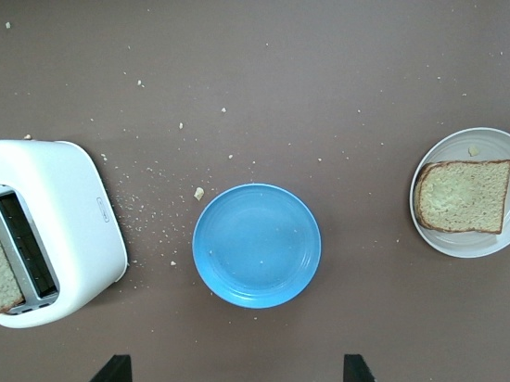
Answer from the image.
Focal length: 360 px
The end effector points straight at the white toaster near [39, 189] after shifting 242 millimetres to the left and 83 millimetres up.
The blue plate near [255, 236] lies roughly 406 millimetres from the fingertips.
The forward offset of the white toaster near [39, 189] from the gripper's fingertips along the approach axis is 247 millimetres.
